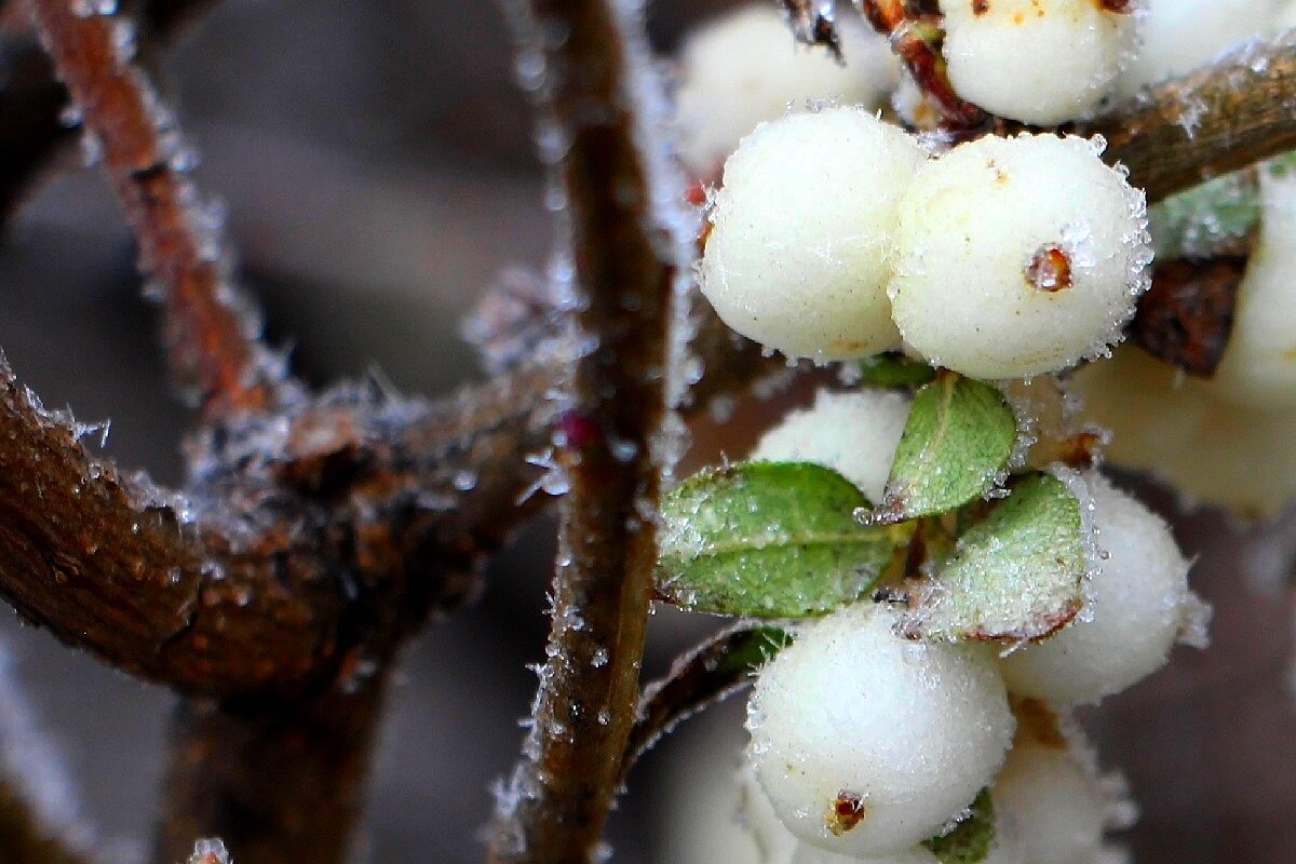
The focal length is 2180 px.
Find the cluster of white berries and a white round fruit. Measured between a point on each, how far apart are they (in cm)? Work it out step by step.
Cluster of white berries: pixel (926, 247), depth ≈ 8.5 cm
White round fruit: pixel (1018, 257), depth ≈ 8.4 cm
Gap in the image plane ≈ 0.3 cm
Depth gap = 8.5 − 8.4 = 0.1 cm
Distance = √(gap in the image plane² + depth gap²) = √(0.3² + 0.1²) = 0.3 cm
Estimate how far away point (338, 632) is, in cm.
12.4
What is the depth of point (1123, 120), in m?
0.097
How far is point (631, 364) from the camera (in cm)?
7.5
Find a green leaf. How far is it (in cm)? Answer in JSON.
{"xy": [767, 540], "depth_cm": 9.3}
